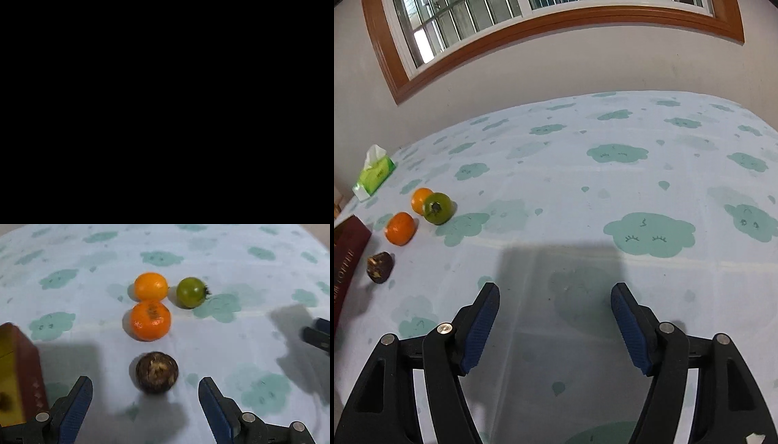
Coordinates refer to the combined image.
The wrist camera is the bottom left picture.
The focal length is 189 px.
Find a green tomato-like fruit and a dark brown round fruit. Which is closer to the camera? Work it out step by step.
Green tomato-like fruit: pixel (190, 292), depth ≈ 20.0 cm
Dark brown round fruit: pixel (157, 372), depth ≈ 15.3 cm
Compare the depths: 15.3 < 20.0
Answer: dark brown round fruit
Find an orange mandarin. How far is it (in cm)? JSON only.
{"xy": [150, 320], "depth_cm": 17.5}
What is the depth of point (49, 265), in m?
0.289
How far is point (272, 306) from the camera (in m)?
0.219
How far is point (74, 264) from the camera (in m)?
0.282
